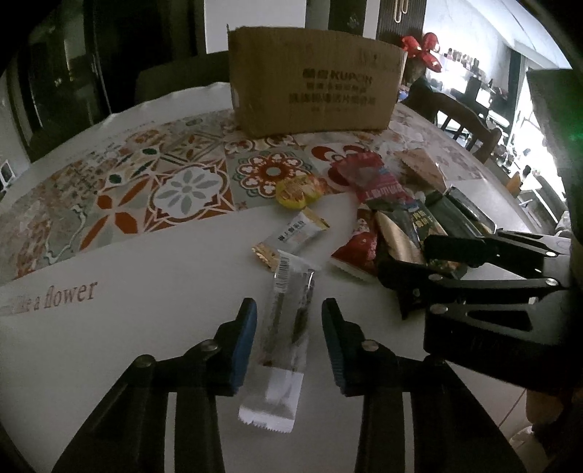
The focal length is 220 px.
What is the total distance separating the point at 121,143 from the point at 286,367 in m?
0.432

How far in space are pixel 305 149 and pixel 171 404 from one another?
0.277 m

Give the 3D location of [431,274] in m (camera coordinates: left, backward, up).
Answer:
(-0.072, -0.096, -0.014)

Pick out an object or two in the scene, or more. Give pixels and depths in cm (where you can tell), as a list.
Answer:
- long clear-wrapped snack bar [288, 320]
- patterned runner [164, 175]: 21.8 cm
- yellow snack [297, 191]: 17.6 cm
- table [128, 328]: 11.8 cm

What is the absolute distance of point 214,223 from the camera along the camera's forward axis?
0.175 meters

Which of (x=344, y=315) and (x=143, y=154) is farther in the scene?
(x=143, y=154)

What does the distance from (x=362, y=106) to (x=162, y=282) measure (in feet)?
1.050

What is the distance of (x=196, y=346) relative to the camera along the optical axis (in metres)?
0.076

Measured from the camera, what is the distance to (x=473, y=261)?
11.4 cm

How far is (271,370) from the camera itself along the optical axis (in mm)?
99

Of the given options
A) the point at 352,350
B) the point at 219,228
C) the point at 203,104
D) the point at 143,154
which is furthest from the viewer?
the point at 203,104

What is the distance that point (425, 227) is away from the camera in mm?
165

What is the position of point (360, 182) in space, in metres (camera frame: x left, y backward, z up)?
(-0.065, -0.189, 0.059)

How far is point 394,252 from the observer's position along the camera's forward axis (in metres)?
0.140

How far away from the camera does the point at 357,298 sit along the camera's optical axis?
14.1 centimetres

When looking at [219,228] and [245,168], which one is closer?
[219,228]

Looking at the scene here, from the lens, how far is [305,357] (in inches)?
4.37

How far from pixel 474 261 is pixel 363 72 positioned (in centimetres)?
25.7
